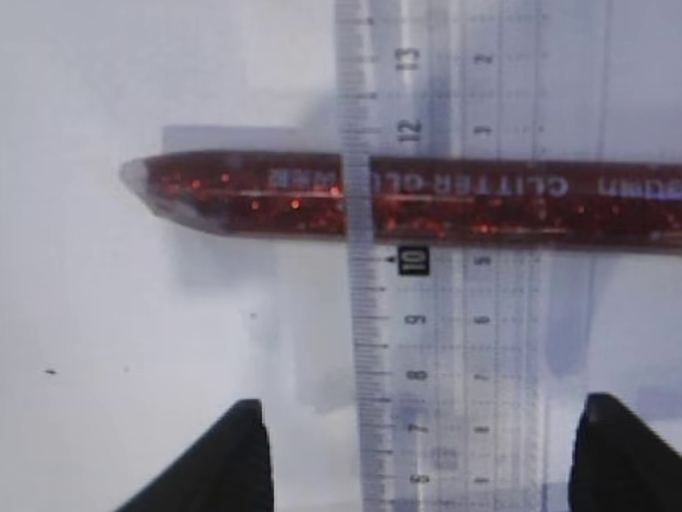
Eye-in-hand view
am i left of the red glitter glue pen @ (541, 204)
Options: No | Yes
Yes
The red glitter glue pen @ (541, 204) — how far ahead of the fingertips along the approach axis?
0.009 m.
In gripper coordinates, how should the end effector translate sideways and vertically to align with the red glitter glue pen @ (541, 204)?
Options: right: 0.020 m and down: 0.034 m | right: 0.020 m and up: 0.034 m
right: 0.020 m and up: 0.034 m
